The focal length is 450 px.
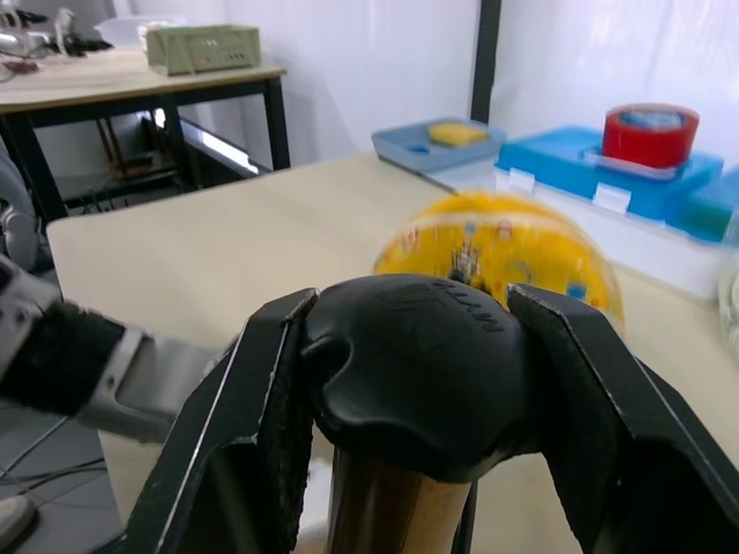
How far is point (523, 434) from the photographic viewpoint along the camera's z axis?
67mm

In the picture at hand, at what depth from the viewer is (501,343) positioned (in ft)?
0.24

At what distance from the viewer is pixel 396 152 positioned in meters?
0.77

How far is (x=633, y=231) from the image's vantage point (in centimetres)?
46.5

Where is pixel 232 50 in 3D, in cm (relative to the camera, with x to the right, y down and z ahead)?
(-41.0, -66.3, 134.4)

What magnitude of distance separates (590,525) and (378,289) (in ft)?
0.15

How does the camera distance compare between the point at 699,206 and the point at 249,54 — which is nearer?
the point at 699,206

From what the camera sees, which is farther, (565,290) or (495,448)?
(565,290)

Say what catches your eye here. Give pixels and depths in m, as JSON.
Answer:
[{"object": "ball", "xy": [509, 248], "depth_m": 0.265}, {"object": "black handle", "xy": [416, 364], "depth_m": 0.067}]

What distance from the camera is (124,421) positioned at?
0.804 feet

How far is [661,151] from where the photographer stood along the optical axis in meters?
0.49

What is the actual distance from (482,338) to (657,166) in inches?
21.23

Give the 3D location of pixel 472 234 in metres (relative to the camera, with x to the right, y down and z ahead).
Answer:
(0.063, -0.023, 0.277)

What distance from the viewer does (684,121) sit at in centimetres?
49.6

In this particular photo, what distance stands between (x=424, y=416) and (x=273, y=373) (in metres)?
0.02

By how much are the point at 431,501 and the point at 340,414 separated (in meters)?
0.02

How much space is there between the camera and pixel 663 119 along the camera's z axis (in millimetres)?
511

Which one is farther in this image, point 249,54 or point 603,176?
point 249,54
